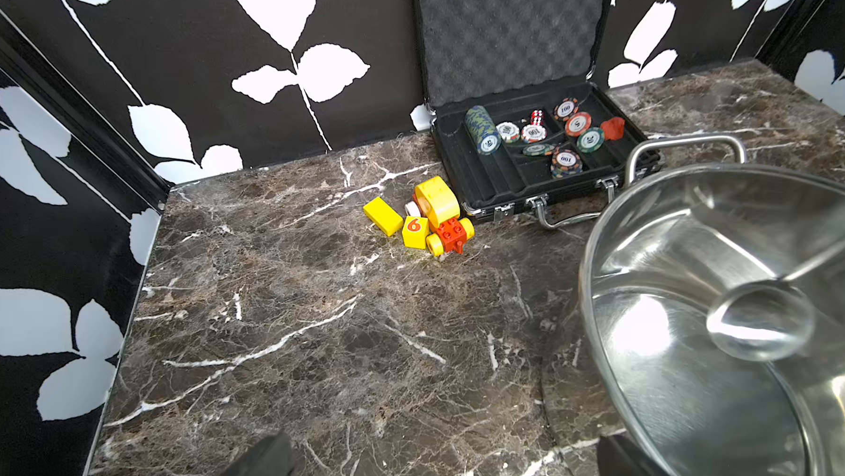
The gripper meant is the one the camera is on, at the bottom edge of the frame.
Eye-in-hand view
Measured at the fingertips, my distance to the yellow block at (379, 213) is 38.7 centimeters.
The gripper, to aim squarely at the handle at (725, 136), must move in the image up.
To be in line with the pot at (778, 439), the fingertips should slide 30.6 centimeters right.
